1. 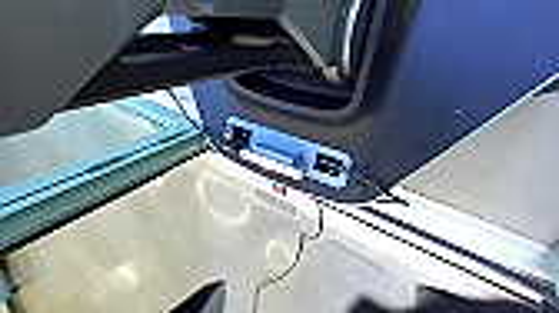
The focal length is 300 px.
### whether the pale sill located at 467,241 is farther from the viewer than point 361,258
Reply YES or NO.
NO

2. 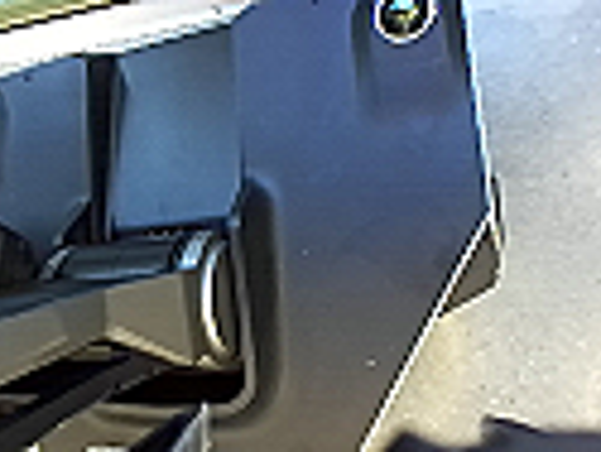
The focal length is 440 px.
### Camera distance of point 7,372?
22.1 cm

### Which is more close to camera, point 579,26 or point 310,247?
Point 310,247

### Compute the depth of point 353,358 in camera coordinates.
40.4 cm

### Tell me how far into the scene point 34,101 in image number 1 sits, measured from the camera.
11.7 cm

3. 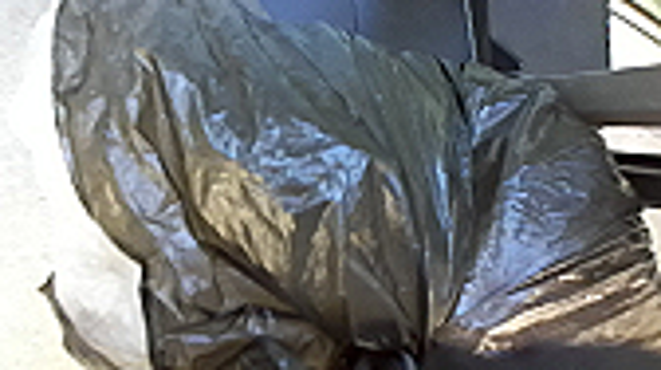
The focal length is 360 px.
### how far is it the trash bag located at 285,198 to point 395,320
5.1 cm

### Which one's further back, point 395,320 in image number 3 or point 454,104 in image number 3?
Point 454,104 in image number 3

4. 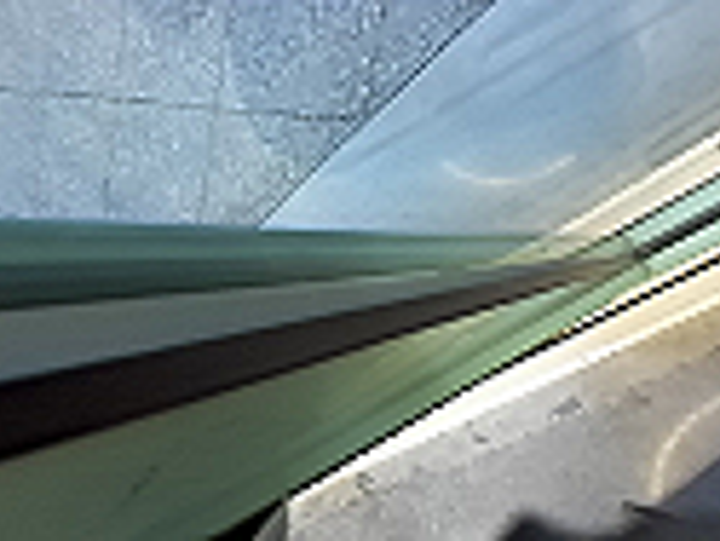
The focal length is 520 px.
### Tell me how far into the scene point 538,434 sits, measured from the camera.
111.2 cm

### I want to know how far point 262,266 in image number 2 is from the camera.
42.6 cm

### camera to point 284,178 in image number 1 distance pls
49.7 cm

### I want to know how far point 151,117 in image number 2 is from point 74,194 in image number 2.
13.3 cm

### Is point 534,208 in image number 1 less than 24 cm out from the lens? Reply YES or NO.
NO

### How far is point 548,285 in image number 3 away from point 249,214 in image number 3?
9.9 cm

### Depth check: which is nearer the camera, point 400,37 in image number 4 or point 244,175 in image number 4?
Point 400,37 in image number 4

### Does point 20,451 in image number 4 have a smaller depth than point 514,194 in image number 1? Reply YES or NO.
YES

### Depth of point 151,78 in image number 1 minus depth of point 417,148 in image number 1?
-19.8 cm

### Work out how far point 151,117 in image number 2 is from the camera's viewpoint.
51.7 cm

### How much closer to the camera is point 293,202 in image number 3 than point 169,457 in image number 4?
4.6 cm

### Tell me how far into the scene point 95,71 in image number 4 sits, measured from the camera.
127.2 cm

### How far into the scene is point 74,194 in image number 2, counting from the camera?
51.9 cm

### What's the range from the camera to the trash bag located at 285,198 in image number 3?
11.6 cm

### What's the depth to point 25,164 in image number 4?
144.1 cm

